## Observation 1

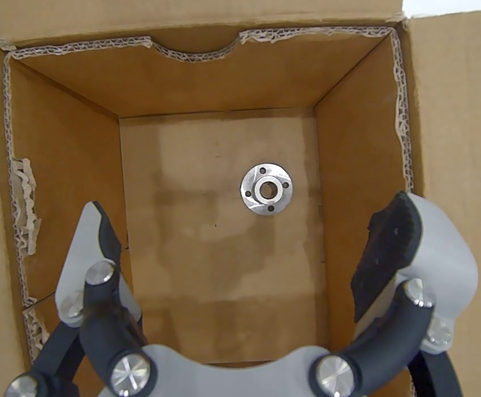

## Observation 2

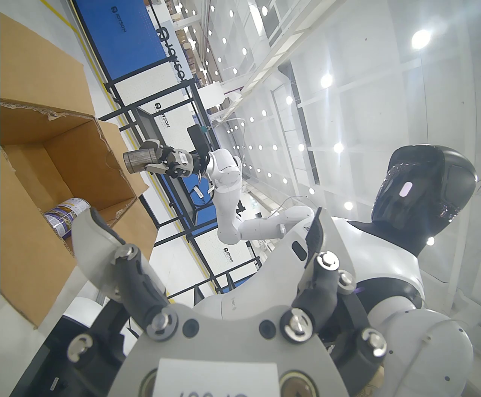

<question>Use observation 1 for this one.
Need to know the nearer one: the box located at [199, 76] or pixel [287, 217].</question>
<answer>the box located at [199, 76]</answer>
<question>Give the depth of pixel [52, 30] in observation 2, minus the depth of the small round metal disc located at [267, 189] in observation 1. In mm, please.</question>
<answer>1345 millimetres</answer>
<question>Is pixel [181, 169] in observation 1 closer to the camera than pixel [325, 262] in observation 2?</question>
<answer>nope</answer>
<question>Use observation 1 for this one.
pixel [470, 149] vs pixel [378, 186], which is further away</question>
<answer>pixel [378, 186]</answer>
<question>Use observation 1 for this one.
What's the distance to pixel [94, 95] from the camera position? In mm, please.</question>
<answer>approximately 216 millimetres</answer>
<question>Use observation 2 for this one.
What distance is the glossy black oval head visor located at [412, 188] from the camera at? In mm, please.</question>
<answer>approximately 388 millimetres</answer>
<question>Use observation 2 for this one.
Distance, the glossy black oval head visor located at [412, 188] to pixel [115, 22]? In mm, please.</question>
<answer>approximately 3852 millimetres</answer>
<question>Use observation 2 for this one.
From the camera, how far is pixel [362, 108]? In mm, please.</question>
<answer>approximately 4328 millimetres</answer>
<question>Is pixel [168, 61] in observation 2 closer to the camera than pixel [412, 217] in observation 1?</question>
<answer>nope</answer>
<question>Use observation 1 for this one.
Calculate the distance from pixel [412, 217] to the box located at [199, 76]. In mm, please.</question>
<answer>approximately 171 millimetres</answer>
